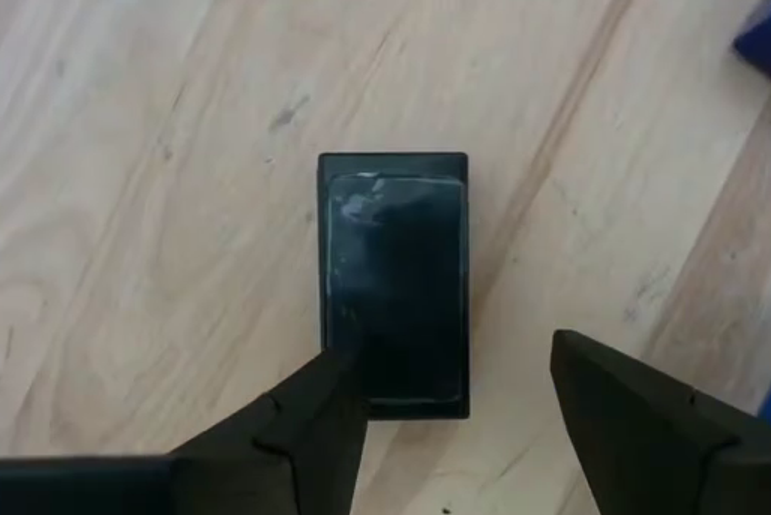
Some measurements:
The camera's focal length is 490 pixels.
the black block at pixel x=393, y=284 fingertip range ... 0.02 metres
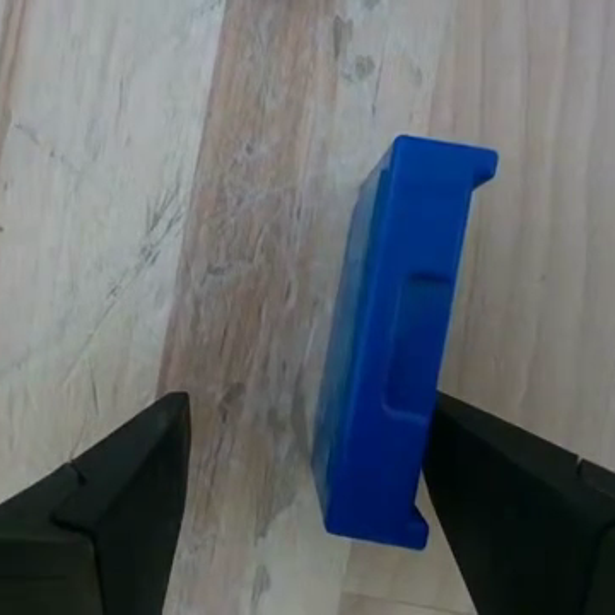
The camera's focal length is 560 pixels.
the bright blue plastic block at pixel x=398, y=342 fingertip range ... 0.03 metres
